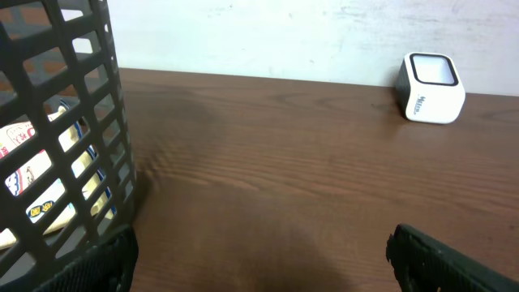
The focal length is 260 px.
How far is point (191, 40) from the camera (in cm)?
58.4
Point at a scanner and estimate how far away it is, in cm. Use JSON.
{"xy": [431, 88], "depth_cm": 43.4}
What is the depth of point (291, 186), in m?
0.336
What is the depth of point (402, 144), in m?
0.412
